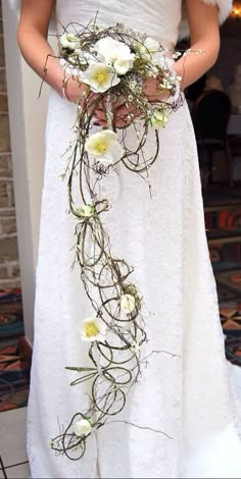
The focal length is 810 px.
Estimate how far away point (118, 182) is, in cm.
187.5
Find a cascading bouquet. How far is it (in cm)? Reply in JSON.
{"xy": [85, 172], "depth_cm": 183.3}
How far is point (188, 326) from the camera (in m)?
2.058
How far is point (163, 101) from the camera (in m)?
1.760
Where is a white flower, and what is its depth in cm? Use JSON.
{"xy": [115, 54], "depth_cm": 163.2}
